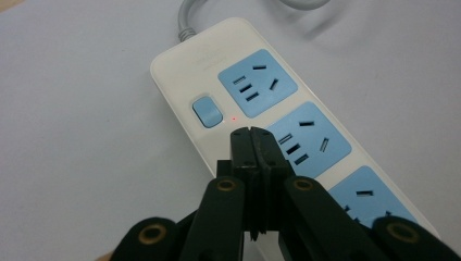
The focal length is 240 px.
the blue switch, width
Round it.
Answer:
1 cm
